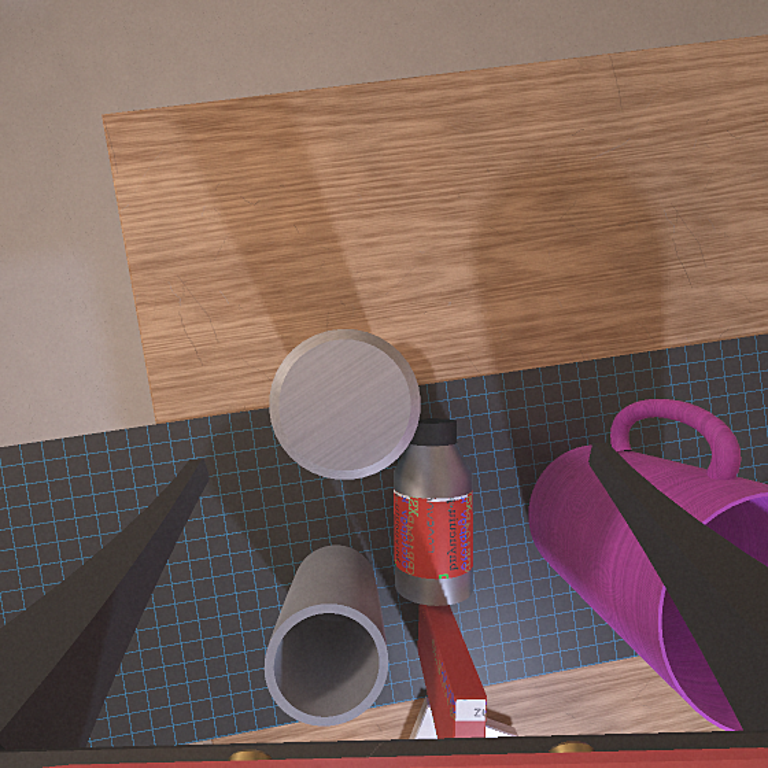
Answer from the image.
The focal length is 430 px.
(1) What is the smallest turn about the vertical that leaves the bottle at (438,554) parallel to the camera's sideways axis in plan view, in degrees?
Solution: 89
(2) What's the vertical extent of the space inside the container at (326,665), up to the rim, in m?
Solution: 0.075
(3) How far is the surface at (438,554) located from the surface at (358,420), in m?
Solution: 0.128
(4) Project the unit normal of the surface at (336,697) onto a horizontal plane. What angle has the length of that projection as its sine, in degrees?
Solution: 89
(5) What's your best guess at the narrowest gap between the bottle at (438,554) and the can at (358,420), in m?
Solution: 0.012
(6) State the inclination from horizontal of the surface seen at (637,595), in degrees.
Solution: 90
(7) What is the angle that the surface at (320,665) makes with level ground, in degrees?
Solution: 88
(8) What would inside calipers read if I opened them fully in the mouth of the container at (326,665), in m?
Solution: 0.050
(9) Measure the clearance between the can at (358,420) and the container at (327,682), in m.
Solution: 0.072
